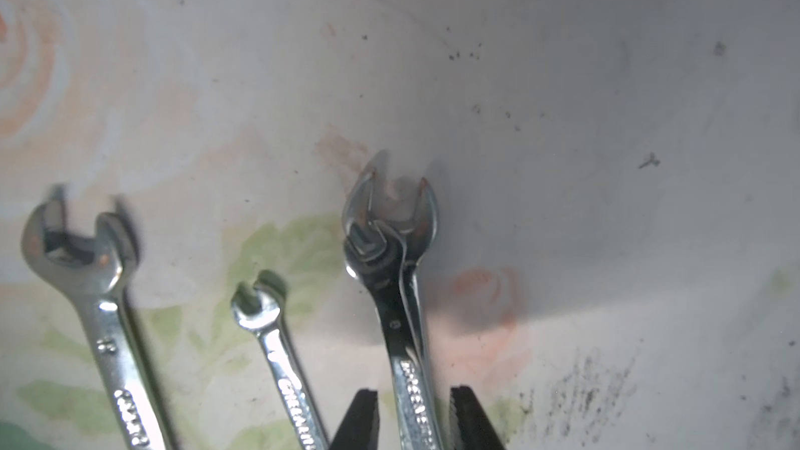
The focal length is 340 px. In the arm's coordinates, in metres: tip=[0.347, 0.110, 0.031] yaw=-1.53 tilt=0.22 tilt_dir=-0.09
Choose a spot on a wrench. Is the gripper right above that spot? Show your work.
Wrench: at (390, 304)
Where the gripper would land: (404, 364)
Offset right in the image ≈ -0.005 m
Offset up in the image ≈ 0.021 m
Image right, in the arm's axes = (cos(yaw), sin(yaw)) = (cos(-1.53), sin(-1.53)) = (0.041, -0.999)
Image up, in the arm's axes = (-sin(yaw), cos(yaw)) = (0.999, 0.041)
Move = offset right × image right + offset up × image up = -0.005 × (0.041, -0.999) + 0.021 × (0.999, 0.041) = (0.021, 0.006) m
Goal = tip + move = (0.347, 0.110) + (0.021, 0.006) = (0.368, 0.116) m
Length of the move = √(0.021² + 0.006²) = 0.022 m
Lined up (within 0.02 m)? 0.022 ≥ 0.02, so no
